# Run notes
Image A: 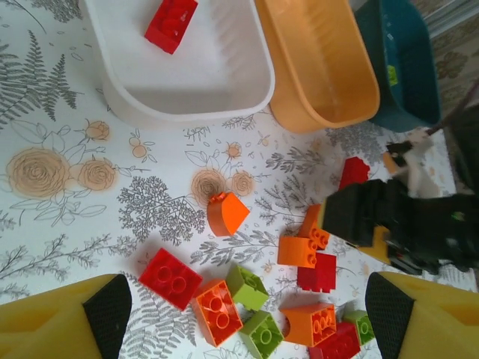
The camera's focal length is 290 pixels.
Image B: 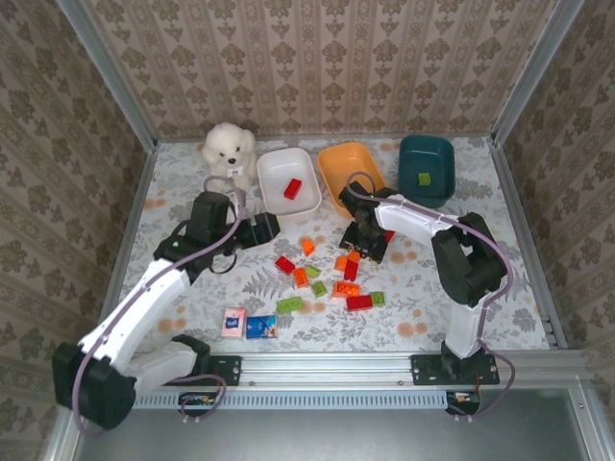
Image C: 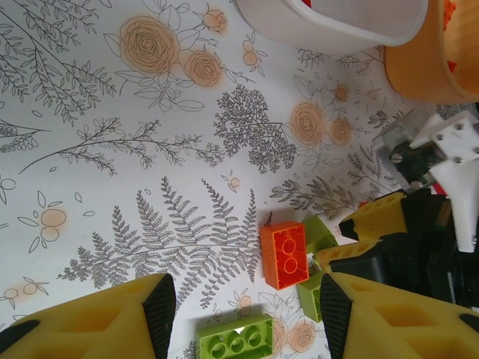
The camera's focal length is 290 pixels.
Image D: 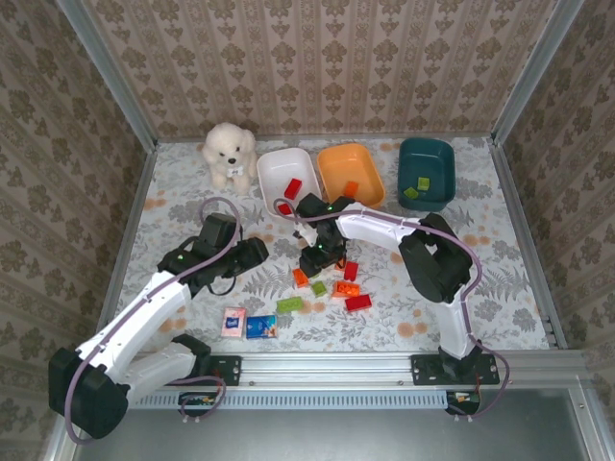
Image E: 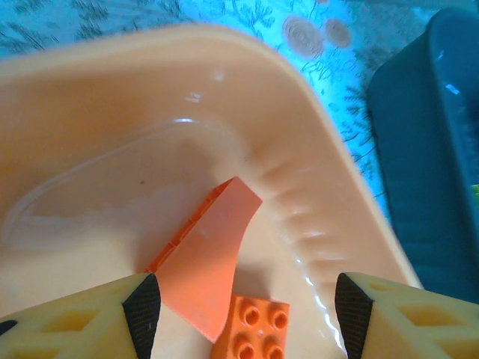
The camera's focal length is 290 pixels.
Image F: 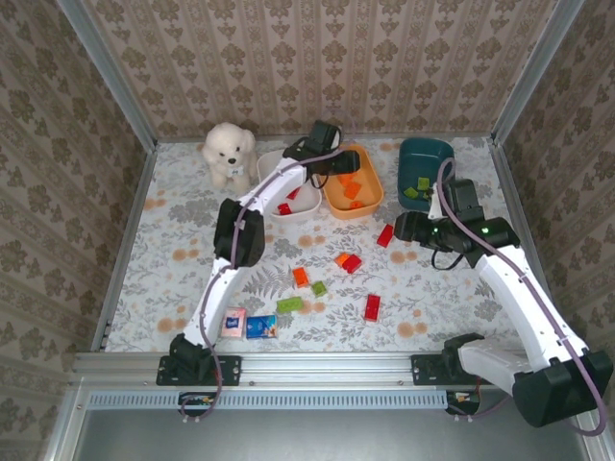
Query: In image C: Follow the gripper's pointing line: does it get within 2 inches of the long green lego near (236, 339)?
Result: no
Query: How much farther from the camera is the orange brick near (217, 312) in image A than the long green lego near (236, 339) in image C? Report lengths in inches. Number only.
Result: 1.5
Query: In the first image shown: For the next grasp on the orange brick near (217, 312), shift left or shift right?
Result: left
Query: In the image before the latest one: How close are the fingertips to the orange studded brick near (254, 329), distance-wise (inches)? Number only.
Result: 2.3
